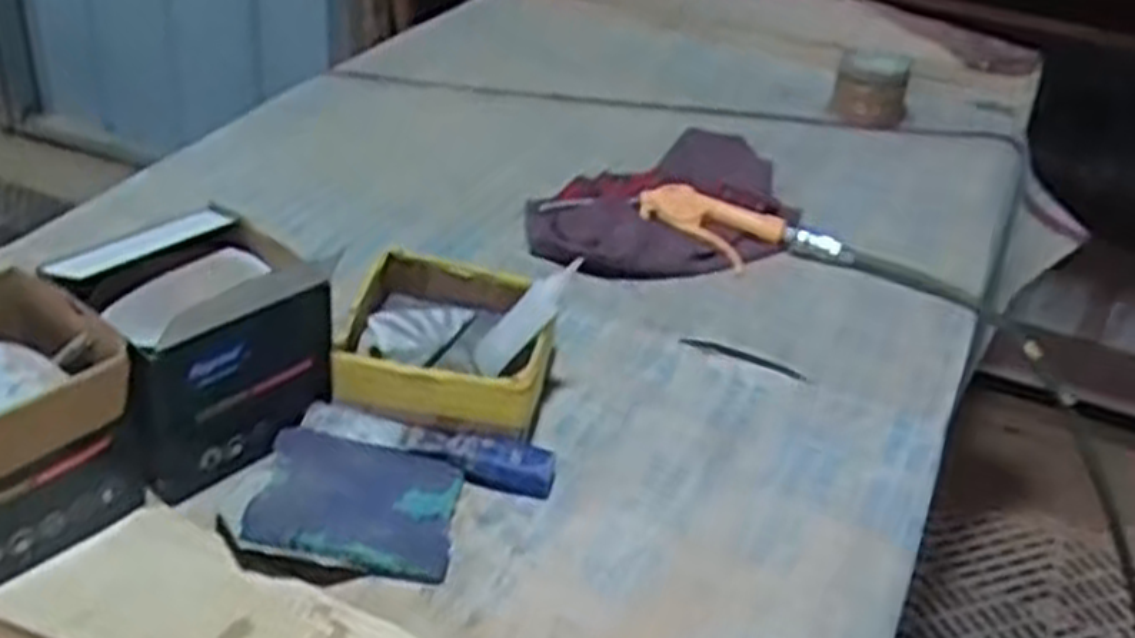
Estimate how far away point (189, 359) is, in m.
0.683
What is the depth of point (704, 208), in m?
1.017
